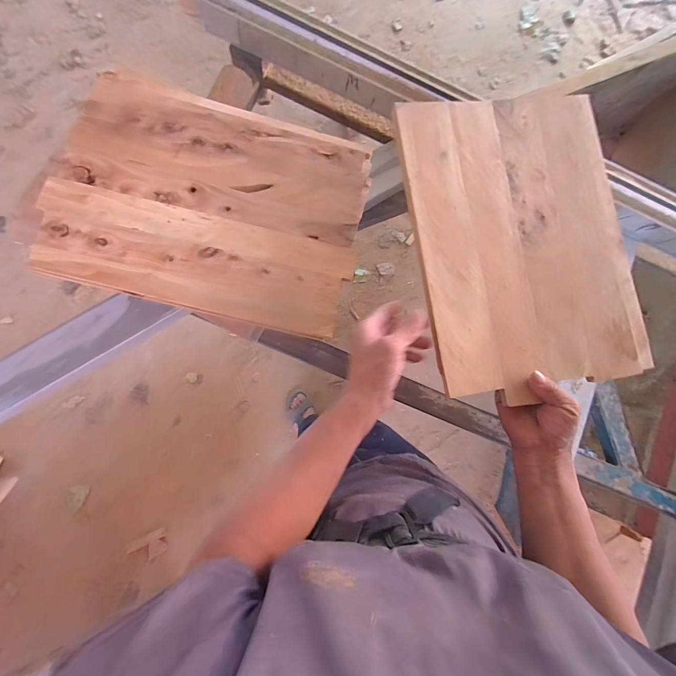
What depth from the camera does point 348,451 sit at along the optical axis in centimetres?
37.1

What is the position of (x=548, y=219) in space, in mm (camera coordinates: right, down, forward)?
(288, -163, 451)

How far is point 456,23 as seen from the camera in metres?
1.631

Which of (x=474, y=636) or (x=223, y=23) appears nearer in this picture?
(x=474, y=636)

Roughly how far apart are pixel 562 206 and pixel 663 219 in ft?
0.985

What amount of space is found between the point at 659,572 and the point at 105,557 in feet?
5.621

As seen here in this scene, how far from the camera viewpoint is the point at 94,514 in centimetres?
129.3

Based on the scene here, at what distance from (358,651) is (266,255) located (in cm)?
41.8

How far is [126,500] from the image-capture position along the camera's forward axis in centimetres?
131.0

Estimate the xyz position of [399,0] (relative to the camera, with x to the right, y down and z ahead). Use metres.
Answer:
(0.306, -1.668, 1.621)

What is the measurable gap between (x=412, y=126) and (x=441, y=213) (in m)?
0.123

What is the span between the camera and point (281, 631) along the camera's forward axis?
0.207 metres

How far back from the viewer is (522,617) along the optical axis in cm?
23.0

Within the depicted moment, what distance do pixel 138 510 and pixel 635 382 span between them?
1791 mm

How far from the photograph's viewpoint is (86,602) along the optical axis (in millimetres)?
1244

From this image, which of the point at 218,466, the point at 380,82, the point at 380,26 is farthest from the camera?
the point at 380,26

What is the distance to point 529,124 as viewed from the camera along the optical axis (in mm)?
457

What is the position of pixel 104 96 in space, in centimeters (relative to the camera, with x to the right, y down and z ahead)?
(-32.8, -34.0, 46.3)

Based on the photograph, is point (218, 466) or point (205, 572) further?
point (218, 466)

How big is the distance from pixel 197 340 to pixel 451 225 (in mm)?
1152

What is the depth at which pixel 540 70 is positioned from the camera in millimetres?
1618

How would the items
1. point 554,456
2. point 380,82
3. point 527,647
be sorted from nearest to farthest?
1. point 527,647
2. point 554,456
3. point 380,82

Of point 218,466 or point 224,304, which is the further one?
point 218,466
